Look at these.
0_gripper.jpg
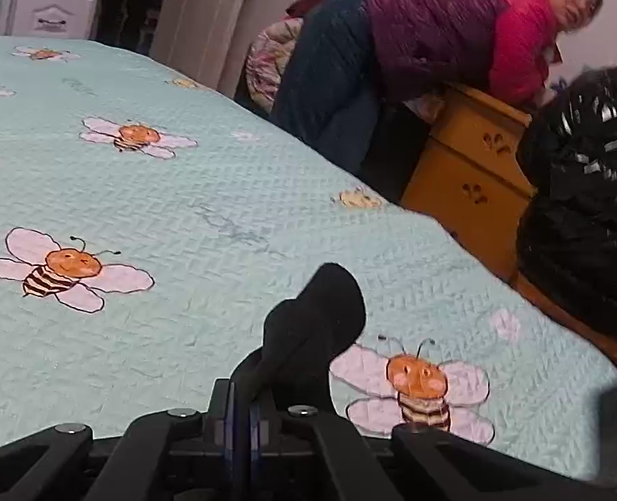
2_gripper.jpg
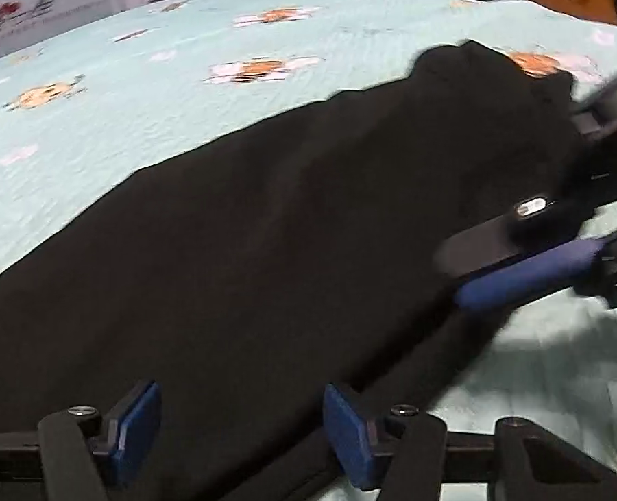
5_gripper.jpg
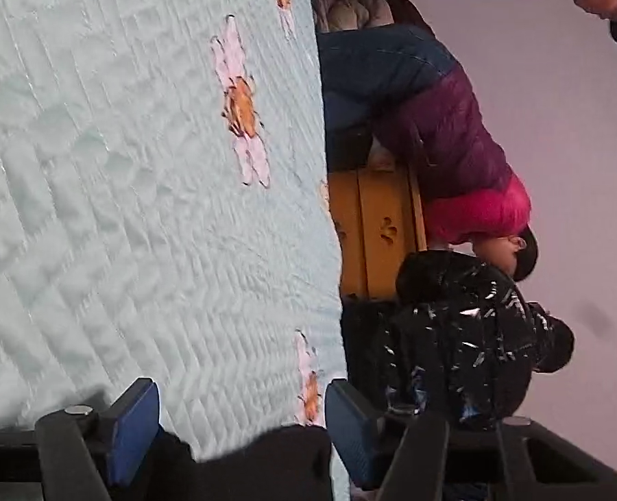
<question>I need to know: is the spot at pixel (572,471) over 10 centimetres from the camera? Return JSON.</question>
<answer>{"value": false}</answer>
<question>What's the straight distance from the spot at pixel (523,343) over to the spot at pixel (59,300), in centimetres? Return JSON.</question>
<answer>{"value_cm": 119.4}</answer>
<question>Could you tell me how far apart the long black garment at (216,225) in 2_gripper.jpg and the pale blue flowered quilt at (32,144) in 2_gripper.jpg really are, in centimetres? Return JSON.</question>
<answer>{"value_cm": 36.2}</answer>
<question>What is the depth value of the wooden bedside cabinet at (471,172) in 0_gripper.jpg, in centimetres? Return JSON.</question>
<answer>{"value_cm": 134.6}</answer>
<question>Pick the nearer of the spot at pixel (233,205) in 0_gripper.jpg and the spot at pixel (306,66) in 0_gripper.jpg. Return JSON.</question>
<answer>{"value": "spot at pixel (233,205) in 0_gripper.jpg"}</answer>
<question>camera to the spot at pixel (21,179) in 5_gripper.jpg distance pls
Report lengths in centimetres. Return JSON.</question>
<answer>{"value_cm": 12.6}</answer>
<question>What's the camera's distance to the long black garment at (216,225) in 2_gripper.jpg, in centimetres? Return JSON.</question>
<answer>{"value_cm": 27.9}</answer>
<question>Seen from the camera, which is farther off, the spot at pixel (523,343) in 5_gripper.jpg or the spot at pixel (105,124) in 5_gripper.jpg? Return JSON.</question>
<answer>{"value": "spot at pixel (523,343) in 5_gripper.jpg"}</answer>
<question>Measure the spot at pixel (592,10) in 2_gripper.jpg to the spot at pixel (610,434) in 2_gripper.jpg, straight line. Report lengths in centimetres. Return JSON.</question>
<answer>{"value_cm": 144.8}</answer>
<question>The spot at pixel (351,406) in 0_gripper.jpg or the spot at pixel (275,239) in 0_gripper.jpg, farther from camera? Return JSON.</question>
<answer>{"value": "spot at pixel (275,239) in 0_gripper.jpg"}</answer>
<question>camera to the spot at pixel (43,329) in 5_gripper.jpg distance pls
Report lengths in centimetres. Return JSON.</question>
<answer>{"value_cm": 13.1}</answer>
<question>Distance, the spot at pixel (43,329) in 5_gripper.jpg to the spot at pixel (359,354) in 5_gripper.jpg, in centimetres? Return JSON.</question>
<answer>{"value_cm": 105.9}</answer>
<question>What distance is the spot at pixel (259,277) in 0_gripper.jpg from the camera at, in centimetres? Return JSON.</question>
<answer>{"value_cm": 52.1}</answer>
